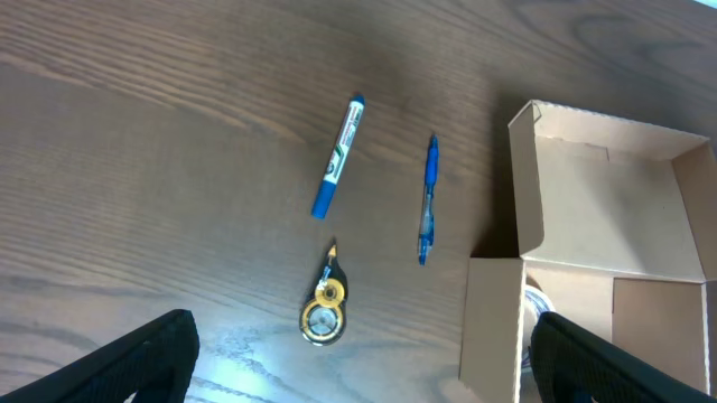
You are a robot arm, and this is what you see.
What's the horizontal offset of the blue marker seen at column 340, row 152 from the tool tip in this view? Reply in plain English.
Probably 2.2 cm to the left.

Work out how far left or right the blue pen seen at column 431, row 161 is from the claw. Reply in plain English.
Something like 7.9 cm to the right.

How far do I need to slide sideways to line up with the blue cap seen at column 322, row 202? Reply in plain English.
From here, 4.0 cm to the left.

how much further forward from the gripper tips to the blue cap seen at column 322, row 202
Reply in plain English.
26.7 cm in the pointing direction.

After a 60 cm push forward along its pointing axis, is the end effector still shy of the blue pen seen at column 431, row 161? Answer yes or no.
no

What's the fingertip-to-target distance if the target is the box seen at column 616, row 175? Reply in plain English.
It's 35.6 cm.

How much farther forward along the gripper's pointing direction is the blue marker seen at column 340, row 152 than the fingertips? Reply in plain English.
The blue marker seen at column 340, row 152: 29.6 cm.

